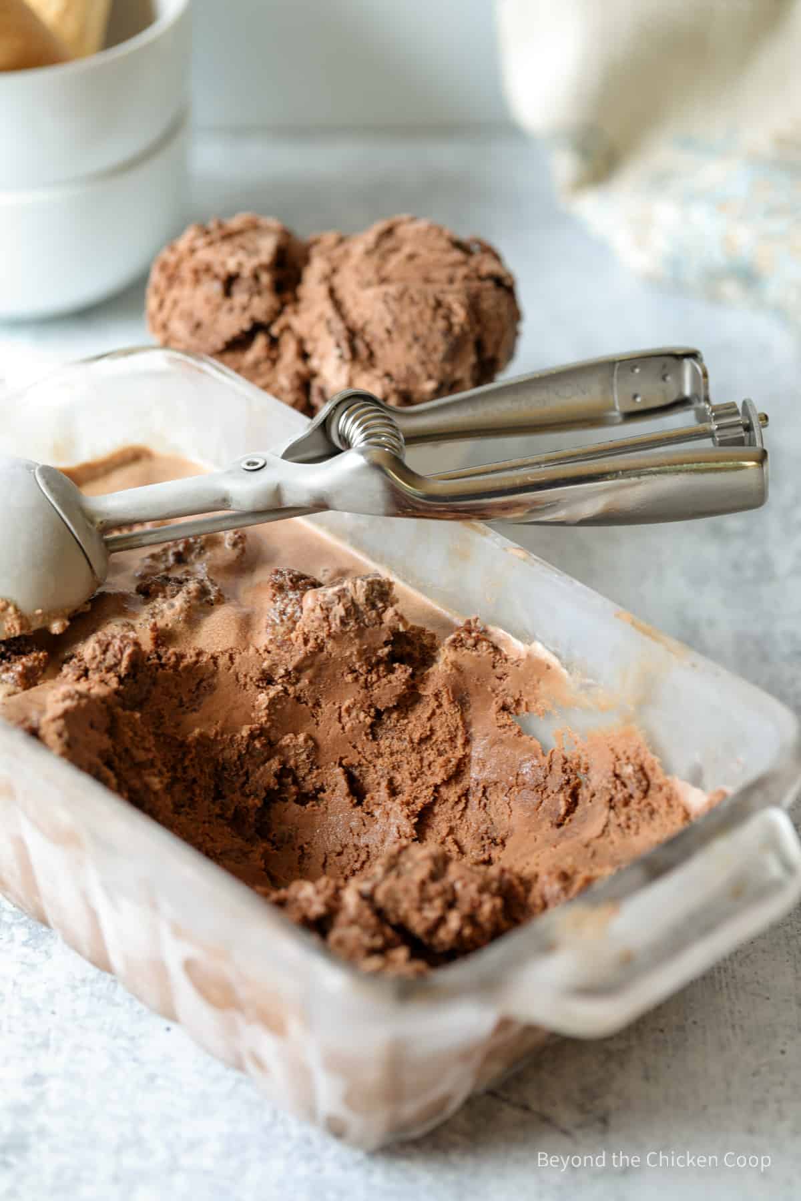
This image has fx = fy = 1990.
Operator: How wide is the scoop handle at (565, 396), for grasping purposes? Tell me briefly.
Robot: 0.7 inches
Operator: How much distance separates the camera from the scoop handle at (565, 396)? Answer in a sentence.
Robot: The scoop handle at (565, 396) sits about 21.6 inches away.
